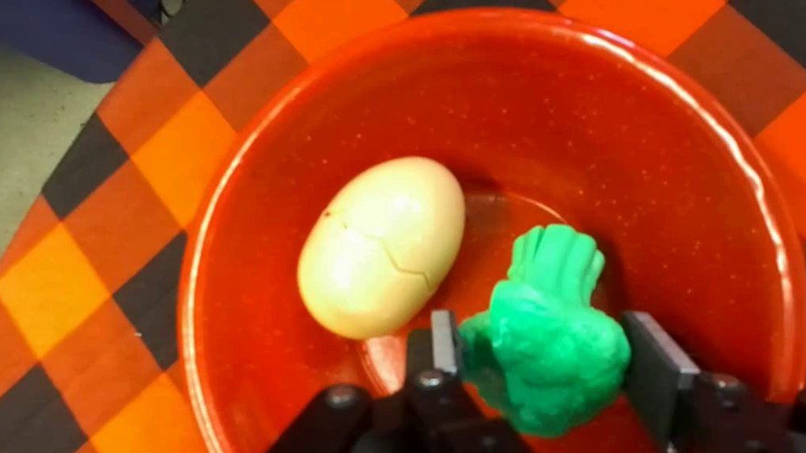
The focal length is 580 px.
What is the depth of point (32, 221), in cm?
24.4
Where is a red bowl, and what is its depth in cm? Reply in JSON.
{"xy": [509, 71], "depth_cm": 15.8}
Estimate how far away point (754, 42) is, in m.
0.194
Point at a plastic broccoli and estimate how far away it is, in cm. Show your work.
Position in the image: (555, 354)
Endpoints: (492, 294), (623, 378)
Size in the image = √((623 − 492)² + (378 − 294)²) = 156 px
True size ≈ 4.0 cm
Distance from the camera = focal length × true size ÷ size in the image = 580 × 4.0 ÷ 156 = 14.9 cm
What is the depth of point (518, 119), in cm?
17.2
